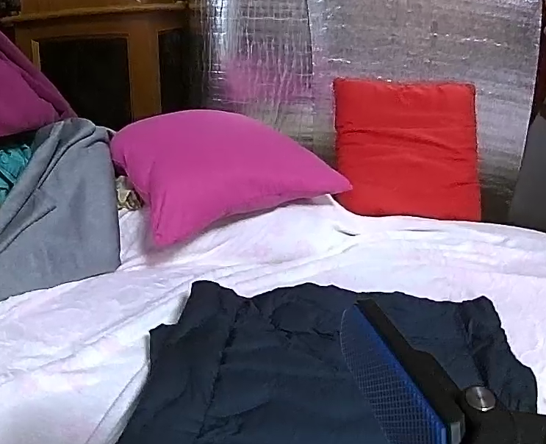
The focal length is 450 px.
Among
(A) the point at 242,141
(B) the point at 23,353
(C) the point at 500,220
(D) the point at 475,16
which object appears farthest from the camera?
(C) the point at 500,220

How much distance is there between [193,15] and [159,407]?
1.027m

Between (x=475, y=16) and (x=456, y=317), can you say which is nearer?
(x=456, y=317)

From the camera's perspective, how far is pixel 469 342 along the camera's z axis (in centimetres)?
55.1

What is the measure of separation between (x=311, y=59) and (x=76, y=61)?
62.3 centimetres

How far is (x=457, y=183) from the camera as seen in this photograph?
105.8 cm

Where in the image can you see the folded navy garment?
(300, 395)

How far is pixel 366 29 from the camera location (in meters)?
1.102

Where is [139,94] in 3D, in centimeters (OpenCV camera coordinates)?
(-32.5, -31.6, 104.8)

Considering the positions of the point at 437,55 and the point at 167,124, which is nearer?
the point at 167,124

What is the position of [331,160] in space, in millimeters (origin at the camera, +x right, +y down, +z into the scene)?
(164, -165, 1244)

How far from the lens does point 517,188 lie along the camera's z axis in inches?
48.44

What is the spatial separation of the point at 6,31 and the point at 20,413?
1.008 metres

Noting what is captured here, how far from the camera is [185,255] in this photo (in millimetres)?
815

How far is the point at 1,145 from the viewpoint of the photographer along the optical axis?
0.712 metres

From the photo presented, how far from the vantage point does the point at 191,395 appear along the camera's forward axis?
0.444m

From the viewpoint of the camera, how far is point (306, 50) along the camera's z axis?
114.7 centimetres

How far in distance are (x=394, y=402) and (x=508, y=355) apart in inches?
21.04
